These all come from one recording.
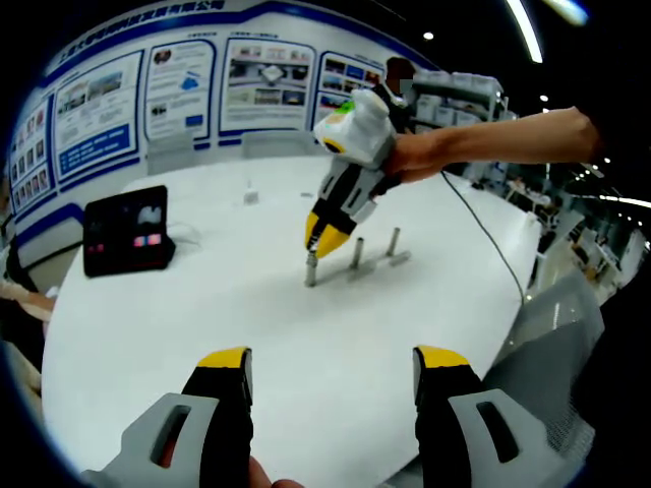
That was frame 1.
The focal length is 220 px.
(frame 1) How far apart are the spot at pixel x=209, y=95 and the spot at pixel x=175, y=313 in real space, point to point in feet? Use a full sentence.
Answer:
The vector from the spot at pixel x=209, y=95 to the spot at pixel x=175, y=313 has a length of 6.8 feet.
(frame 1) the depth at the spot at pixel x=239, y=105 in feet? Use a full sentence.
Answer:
Seen from the camera, the spot at pixel x=239, y=105 lies at a depth of 5.2 feet.
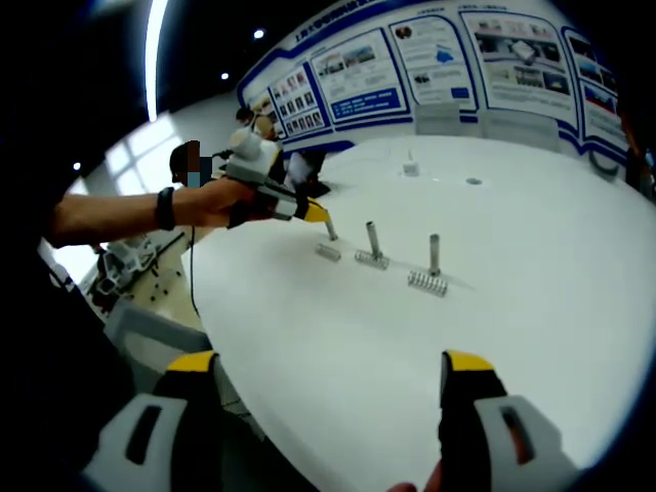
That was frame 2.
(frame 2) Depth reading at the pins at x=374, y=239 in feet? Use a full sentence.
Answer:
The camera sees the pins at x=374, y=239 at a depth of 1.0 feet.
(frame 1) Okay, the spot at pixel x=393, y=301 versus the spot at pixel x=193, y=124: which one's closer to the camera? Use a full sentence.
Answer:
Of the spot at pixel x=193, y=124 and the spot at pixel x=393, y=301, the one nearer the lens is the spot at pixel x=393, y=301.
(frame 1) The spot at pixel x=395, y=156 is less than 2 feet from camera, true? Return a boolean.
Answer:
true
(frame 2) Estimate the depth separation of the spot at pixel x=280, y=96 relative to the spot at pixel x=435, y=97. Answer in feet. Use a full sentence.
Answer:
The distance from the camera to the spot at pixel x=280, y=96 exceeds that to the spot at pixel x=435, y=97 by 4.1 feet.
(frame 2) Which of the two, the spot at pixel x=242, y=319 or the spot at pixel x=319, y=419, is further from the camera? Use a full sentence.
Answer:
Between the spot at pixel x=242, y=319 and the spot at pixel x=319, y=419, the one lying at greater depth is the spot at pixel x=242, y=319.
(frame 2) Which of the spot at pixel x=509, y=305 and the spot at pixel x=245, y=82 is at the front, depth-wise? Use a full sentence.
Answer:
Looking at the spot at pixel x=509, y=305 and the spot at pixel x=245, y=82, what sits nearer the lens is the spot at pixel x=509, y=305.
